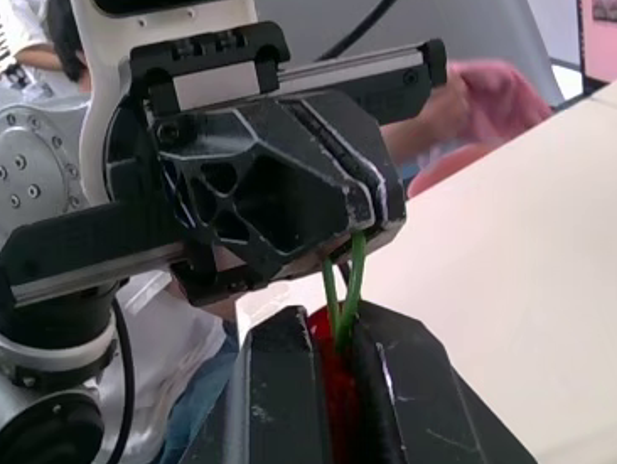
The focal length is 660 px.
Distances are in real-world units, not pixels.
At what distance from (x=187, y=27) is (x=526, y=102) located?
2.726 feet

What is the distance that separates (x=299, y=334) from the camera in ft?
0.264

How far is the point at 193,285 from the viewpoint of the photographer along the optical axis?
6.07 inches

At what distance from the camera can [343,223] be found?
79 mm

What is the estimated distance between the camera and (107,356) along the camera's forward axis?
321 mm

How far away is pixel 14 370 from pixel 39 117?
129mm

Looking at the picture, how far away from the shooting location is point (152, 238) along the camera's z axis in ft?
0.483

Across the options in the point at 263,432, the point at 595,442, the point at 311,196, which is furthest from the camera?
the point at 595,442

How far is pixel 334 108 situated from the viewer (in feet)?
0.332

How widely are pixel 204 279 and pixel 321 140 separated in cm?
7.0

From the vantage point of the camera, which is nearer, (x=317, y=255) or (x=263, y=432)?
(x=263, y=432)

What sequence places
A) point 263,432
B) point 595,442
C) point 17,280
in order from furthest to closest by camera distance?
point 595,442 > point 17,280 > point 263,432

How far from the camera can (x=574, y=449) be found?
12.57 inches

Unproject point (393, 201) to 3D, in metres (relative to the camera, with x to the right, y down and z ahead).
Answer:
(0.010, -0.004, 0.080)

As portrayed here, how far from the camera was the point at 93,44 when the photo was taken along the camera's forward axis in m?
0.159

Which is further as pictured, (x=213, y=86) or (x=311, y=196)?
(x=213, y=86)

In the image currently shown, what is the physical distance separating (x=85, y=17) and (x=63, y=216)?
50mm

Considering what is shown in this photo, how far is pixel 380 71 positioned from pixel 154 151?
0.191 ft

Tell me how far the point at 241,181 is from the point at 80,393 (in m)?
0.259

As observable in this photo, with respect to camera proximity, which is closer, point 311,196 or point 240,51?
point 311,196

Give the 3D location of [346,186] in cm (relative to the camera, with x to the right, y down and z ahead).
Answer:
(0.4, -0.5, 7.9)

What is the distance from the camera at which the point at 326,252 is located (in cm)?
9.0

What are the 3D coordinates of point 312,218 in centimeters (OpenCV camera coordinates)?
(0.0, -0.2, 8.6)
